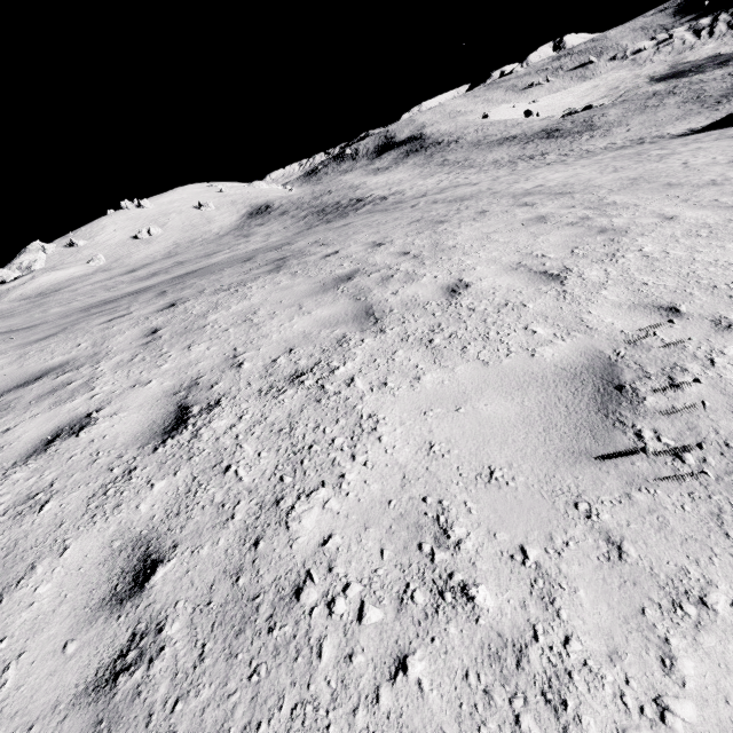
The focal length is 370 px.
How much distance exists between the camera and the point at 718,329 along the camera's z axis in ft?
9.04

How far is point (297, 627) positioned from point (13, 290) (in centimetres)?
11070

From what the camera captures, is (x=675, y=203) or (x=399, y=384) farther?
(x=675, y=203)

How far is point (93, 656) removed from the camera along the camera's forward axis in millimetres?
1482

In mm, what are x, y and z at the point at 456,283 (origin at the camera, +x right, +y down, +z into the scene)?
(1129, -1043, 4602)

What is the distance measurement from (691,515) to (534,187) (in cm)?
1447

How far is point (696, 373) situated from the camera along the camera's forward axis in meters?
2.35

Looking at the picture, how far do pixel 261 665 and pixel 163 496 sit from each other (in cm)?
125

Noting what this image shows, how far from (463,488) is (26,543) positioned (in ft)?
8.12

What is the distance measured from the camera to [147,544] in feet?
6.31

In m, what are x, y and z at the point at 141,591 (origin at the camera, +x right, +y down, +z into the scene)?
(-1.04, 1.04, 1.69)

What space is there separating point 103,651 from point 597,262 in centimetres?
541

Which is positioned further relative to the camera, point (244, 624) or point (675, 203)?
point (675, 203)

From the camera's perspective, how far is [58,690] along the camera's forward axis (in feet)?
4.59

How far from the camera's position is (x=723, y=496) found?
1.60m

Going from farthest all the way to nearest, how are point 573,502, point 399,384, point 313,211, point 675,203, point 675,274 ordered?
1. point 313,211
2. point 675,203
3. point 675,274
4. point 399,384
5. point 573,502

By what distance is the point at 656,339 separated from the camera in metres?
2.77

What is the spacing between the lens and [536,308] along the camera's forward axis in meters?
3.59

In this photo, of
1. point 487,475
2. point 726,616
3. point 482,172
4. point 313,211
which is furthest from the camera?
point 313,211

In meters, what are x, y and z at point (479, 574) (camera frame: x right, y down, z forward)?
(0.46, 0.85, 1.49)

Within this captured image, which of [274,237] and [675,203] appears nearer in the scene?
[675,203]

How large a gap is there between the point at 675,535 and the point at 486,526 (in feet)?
2.41

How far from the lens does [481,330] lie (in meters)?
3.37
